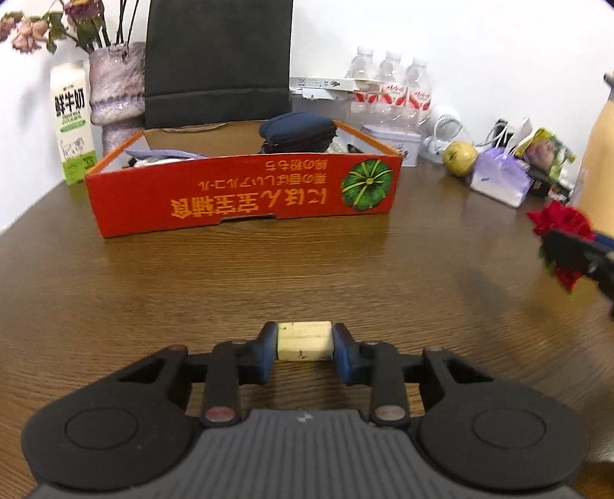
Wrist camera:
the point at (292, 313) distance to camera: 19.0 cm.
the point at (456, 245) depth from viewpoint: 28.0 cm.
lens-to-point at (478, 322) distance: 18.7 cm.
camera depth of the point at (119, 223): 24.5 cm.
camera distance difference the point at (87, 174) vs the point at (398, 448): 16.5 cm.
